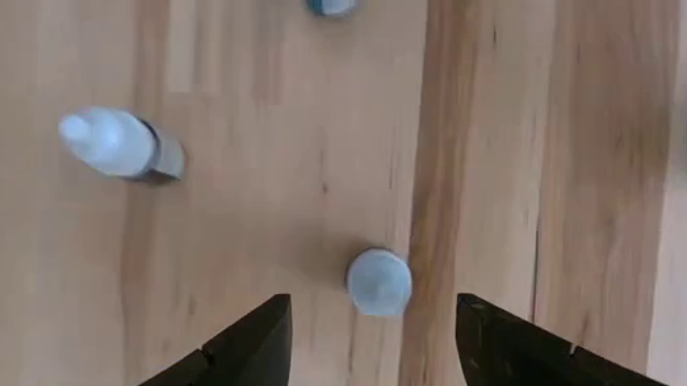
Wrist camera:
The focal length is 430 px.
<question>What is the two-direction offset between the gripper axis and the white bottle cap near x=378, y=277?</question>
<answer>Approximately 1 mm right and 7 mm up.</answer>
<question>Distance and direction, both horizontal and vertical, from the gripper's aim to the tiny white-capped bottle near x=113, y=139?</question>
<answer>Move the gripper 67 mm left and 41 mm up.</answer>
